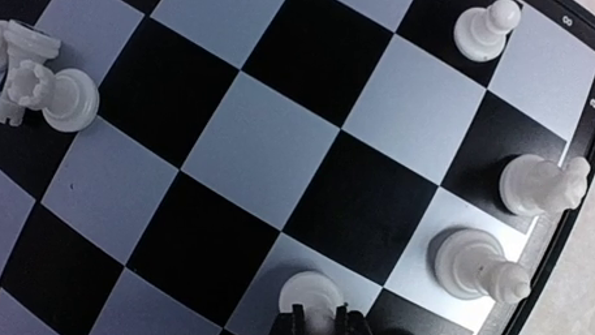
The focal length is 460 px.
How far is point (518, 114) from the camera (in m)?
0.13
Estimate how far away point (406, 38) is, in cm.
12.9
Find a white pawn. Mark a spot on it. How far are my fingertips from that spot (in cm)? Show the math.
Where the fingertips would meet: at (318, 330), depth: about 9.4 cm
White pawn: at (483, 29), depth: about 12.1 cm
Forward = object depth - fingertip depth = 12.1 - 9.4 = 2.7 cm
Right of the fingertips: about 4.6 cm
Down from the fingertips: about -7.1 cm
Straight-line distance = sqrt(forward^2 + right^2 + down^2) = sqrt(2.7^2 + 4.6^2 + (-7.1)^2) = 8.9 cm
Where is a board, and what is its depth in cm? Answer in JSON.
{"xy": [257, 3], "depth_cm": 12.8}
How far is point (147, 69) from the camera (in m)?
0.12
